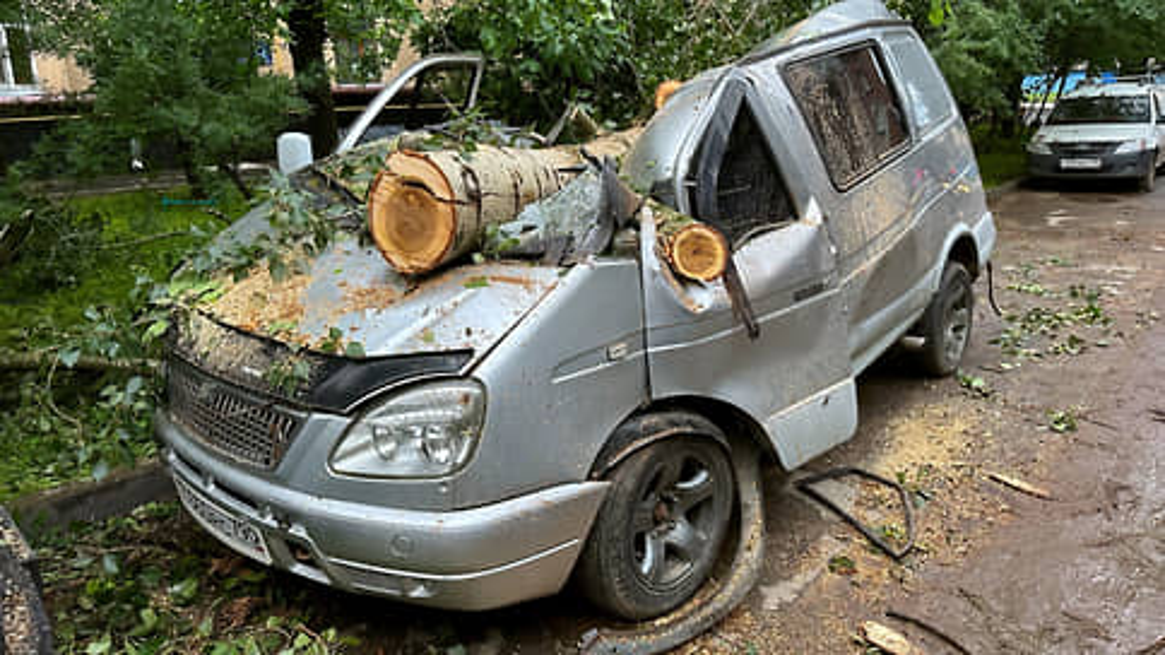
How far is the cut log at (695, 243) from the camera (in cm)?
287.3
